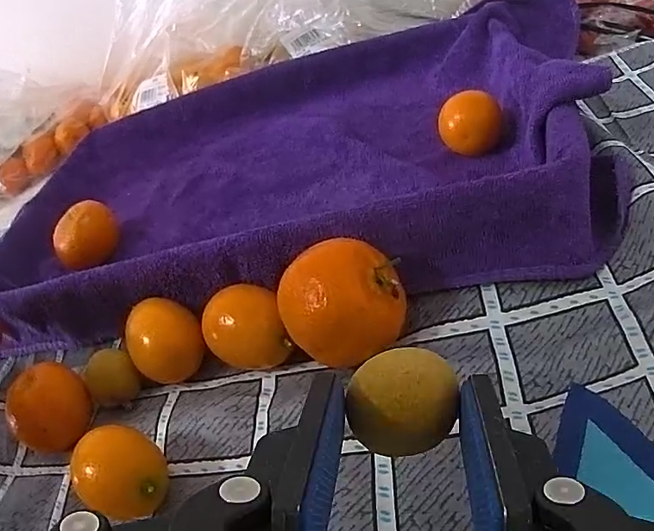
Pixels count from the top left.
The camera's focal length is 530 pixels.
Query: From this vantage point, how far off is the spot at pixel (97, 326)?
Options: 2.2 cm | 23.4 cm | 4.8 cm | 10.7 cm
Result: 23.4 cm
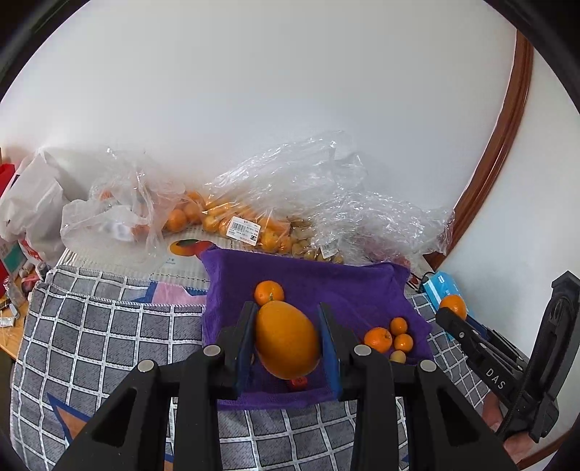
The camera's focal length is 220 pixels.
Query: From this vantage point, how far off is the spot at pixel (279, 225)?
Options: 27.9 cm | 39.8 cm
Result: 39.8 cm
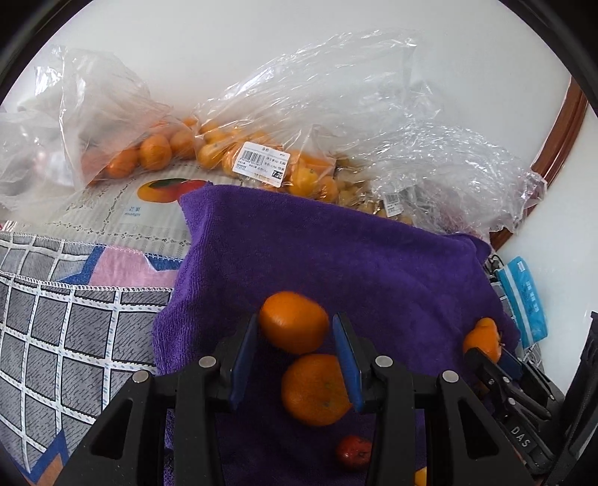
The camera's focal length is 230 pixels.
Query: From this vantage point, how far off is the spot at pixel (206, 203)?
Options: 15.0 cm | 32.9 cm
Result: 15.0 cm
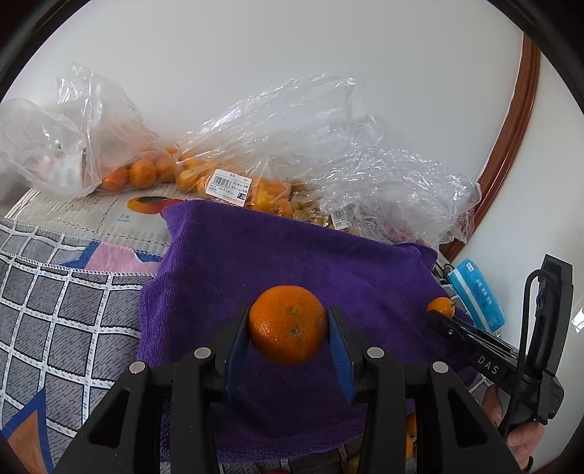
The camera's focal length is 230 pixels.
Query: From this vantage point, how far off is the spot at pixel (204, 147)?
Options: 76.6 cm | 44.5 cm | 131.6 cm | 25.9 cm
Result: 25.9 cm
